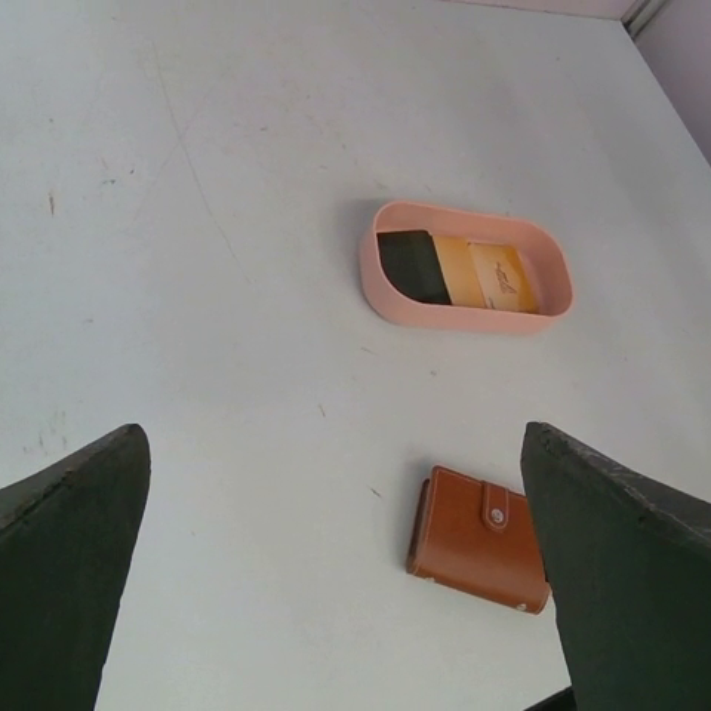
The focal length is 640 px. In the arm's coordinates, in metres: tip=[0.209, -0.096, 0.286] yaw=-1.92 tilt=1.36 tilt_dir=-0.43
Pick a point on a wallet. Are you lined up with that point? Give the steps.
Wallet: pixel (474, 544)
Going straight down, the gripper lands at: (182, 582)
Gap right in the image ≈ 0.193 m
Gap up in the image ≈ 0.030 m
Image right, in the arm's axes = (cos(yaw), sin(yaw)) = (cos(-1.92), sin(-1.92)) = (-0.342, -0.940)
Image up, in the arm's axes = (-sin(yaw), cos(yaw)) = (0.940, -0.342)
Move = gap right * image right + gap up * image up = 0.193 * (-0.342, -0.940) + 0.030 * (0.940, -0.342) = (-0.038, -0.192) m
Goal = tip + move = (0.209, -0.096) + (-0.038, -0.192) = (0.171, -0.288) m
Length of the move = sqrt((-0.038)^2 + (-0.192)^2) = 0.196 m
Lined up (within 0.02 m)? 0.196 >= 0.02, so no
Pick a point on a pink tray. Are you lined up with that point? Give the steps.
Pink tray: pixel (400, 215)
Going straight down, the gripper lands at: (182, 582)
Gap right in the image ≈ 0.149 m
Gap up in the image ≈ 0.303 m
Image right, in the arm's axes = (cos(yaw), sin(yaw)) = (cos(-1.92), sin(-1.92)) = (-0.342, -0.940)
Image up, in the arm's axes = (-sin(yaw), cos(yaw)) = (0.940, -0.342)
Move = gap right * image right + gap up * image up = 0.149 * (-0.342, -0.940) + 0.303 * (0.940, -0.342) = (0.234, -0.244) m
Goal = tip + move = (0.209, -0.096) + (0.234, -0.244) = (0.443, -0.340) m
Length of the move = sqrt(0.234^2 + (-0.244)^2) = 0.338 m
Lined up (within 0.02 m)? 0.338 >= 0.02, so no
